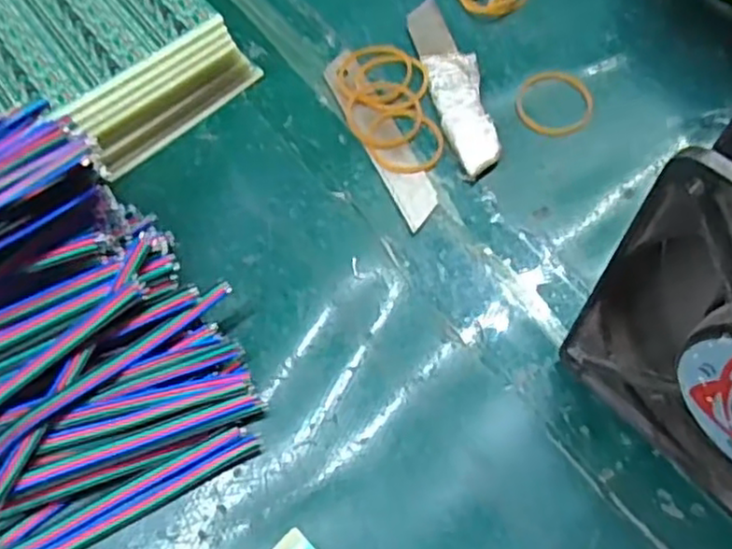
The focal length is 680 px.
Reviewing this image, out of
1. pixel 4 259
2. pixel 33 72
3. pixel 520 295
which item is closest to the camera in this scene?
pixel 4 259

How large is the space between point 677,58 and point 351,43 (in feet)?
0.485

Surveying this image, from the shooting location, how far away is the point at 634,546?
8.46 inches

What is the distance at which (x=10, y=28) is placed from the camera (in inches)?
11.71

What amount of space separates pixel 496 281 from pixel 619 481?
8.2 cm

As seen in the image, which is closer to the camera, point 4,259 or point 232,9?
point 4,259

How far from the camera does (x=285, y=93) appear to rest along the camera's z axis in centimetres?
30.7

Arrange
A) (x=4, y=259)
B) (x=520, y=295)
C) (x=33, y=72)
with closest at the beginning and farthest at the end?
(x=4, y=259) < (x=520, y=295) < (x=33, y=72)

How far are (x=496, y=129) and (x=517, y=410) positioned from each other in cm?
12.2

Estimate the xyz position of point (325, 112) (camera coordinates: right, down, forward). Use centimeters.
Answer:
(-1.8, -7.1, 30.0)

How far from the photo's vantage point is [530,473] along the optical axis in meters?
0.228

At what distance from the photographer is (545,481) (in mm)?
226

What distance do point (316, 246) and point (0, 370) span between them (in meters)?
0.119

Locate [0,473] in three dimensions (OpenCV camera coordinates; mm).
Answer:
(-118, 64, 220)

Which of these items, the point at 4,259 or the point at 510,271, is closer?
the point at 4,259

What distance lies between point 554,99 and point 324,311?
0.456 ft

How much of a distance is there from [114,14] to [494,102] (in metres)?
0.169

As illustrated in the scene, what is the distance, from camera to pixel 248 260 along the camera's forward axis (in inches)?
10.70

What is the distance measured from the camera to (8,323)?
0.231 meters

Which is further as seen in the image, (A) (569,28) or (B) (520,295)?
(A) (569,28)

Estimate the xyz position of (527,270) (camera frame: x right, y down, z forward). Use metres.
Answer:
(0.062, -0.002, 0.261)

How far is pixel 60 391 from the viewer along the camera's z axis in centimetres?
22.7

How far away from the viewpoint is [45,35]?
0.966ft
